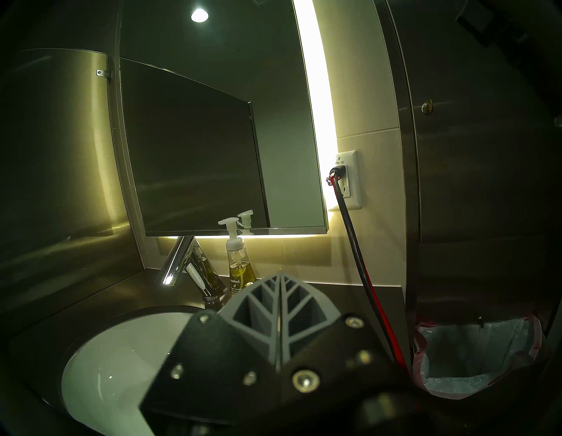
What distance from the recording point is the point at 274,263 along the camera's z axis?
0.570 meters

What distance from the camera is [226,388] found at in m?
0.050

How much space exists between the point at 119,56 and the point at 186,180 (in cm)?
52.6

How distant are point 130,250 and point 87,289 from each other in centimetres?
21.1

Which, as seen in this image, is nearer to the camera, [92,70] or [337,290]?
[337,290]

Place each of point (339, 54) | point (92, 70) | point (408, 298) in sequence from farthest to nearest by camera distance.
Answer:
point (92, 70), point (408, 298), point (339, 54)

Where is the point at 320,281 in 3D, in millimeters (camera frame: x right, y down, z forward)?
(102, 157, 528)

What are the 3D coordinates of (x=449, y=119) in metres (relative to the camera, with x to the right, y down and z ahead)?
(0.309, -0.182, 0.338)

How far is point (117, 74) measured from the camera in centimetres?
63.7

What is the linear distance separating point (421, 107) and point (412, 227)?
22.9 cm

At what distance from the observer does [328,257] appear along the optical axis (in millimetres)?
504

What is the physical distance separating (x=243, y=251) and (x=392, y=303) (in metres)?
0.337

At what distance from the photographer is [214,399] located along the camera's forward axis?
4.7cm

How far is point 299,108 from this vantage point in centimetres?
39.2

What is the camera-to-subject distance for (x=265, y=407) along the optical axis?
1.77 inches

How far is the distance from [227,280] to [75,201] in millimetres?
586

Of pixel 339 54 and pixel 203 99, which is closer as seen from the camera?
pixel 339 54

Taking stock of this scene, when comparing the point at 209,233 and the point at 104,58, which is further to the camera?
the point at 104,58

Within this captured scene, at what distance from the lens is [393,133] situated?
387 mm

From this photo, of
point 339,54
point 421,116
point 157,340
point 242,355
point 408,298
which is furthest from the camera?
point 157,340

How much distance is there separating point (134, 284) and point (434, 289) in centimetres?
90.7

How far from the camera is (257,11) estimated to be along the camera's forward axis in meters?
0.370

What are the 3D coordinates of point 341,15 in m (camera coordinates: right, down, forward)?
(0.125, -0.415, 0.362)
